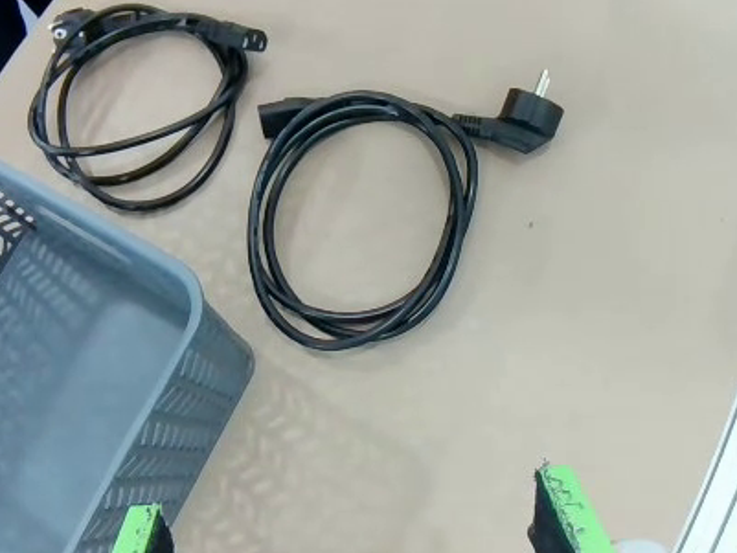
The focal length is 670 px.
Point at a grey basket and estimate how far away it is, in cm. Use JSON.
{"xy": [24, 375], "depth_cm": 41.3}
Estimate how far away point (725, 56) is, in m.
0.408
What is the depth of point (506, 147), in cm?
41.1
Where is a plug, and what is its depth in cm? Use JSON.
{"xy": [526, 122], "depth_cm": 38.5}
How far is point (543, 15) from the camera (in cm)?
43.3
